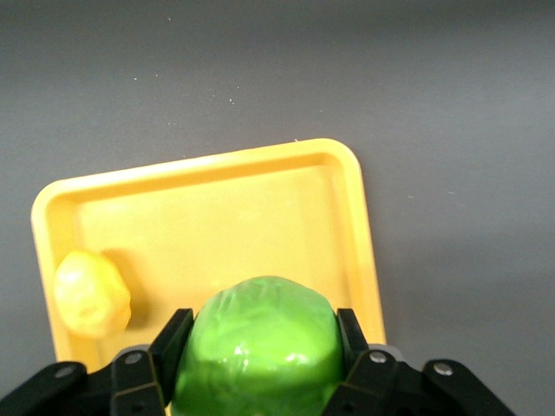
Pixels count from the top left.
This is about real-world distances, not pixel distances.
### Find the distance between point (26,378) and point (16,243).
151 millimeters

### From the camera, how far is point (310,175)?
355 millimeters

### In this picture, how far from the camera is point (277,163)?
338 millimeters

